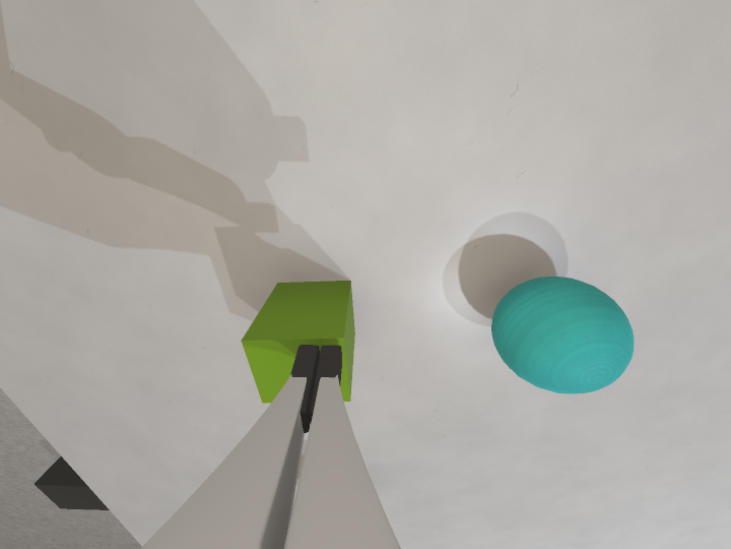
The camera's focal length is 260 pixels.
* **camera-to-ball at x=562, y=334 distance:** 126 mm
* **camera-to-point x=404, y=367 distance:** 216 mm
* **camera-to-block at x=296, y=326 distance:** 136 mm
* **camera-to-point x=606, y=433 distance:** 254 mm
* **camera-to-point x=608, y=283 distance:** 177 mm
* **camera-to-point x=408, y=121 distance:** 134 mm
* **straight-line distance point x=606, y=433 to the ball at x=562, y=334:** 228 mm
